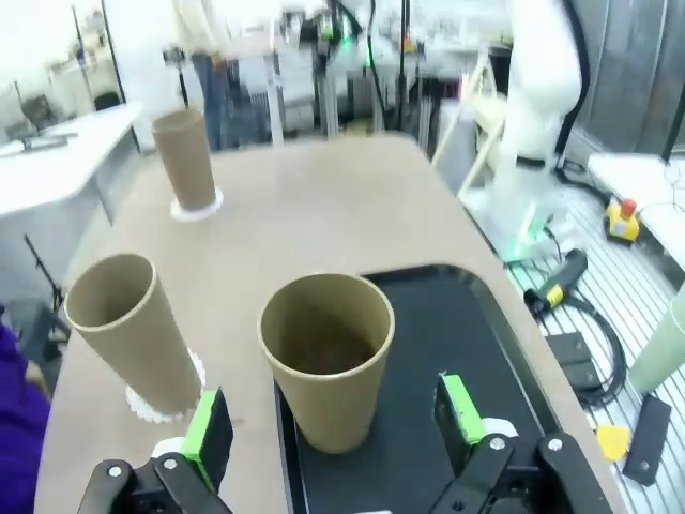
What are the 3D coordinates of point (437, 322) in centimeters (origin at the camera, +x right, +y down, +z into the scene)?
(11.4, 6.7, 42.8)

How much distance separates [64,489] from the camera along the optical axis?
0.279 meters

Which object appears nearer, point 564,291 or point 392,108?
point 564,291

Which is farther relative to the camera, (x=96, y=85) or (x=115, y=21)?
(x=96, y=85)

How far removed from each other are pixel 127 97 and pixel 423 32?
7.457 ft

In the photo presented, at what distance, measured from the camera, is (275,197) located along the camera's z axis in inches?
25.50

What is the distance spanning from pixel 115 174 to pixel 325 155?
2.650 metres

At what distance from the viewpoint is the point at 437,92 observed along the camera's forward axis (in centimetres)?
186.5

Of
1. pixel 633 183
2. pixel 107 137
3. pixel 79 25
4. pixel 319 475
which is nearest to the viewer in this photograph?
pixel 319 475

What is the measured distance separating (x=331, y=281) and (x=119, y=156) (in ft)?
11.041

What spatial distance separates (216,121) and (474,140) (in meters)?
1.436

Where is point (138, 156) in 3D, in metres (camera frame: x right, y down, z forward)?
(-1.659, -0.898, 2.883)

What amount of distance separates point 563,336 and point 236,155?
710 mm

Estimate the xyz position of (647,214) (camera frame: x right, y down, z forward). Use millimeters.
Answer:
(738, -118, 709)

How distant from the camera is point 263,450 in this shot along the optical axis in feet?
1.087

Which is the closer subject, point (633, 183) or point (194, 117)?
point (194, 117)

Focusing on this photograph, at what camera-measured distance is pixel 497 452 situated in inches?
3.70

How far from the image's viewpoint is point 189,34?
1670mm

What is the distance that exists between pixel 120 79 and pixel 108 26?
18.30 inches

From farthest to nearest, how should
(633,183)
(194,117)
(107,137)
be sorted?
1. (107,137)
2. (633,183)
3. (194,117)

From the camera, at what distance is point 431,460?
310mm

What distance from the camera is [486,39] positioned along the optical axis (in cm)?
185.6

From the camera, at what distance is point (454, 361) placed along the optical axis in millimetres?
389
